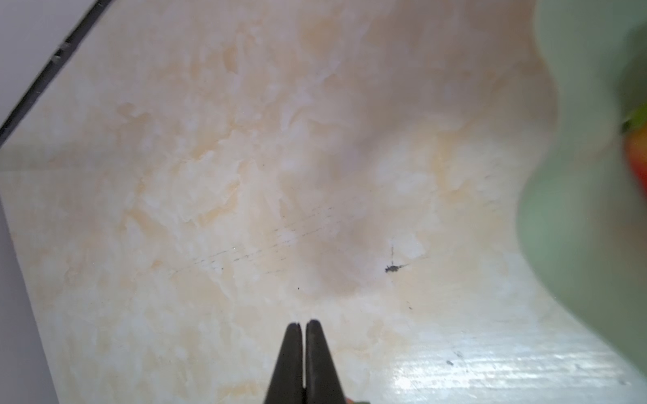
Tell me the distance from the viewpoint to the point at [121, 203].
27.3 centimeters

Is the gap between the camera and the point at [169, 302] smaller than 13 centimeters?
No

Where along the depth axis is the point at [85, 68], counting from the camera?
26.5 centimeters

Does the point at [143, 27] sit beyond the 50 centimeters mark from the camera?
No

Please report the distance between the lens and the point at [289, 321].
21.4 centimeters

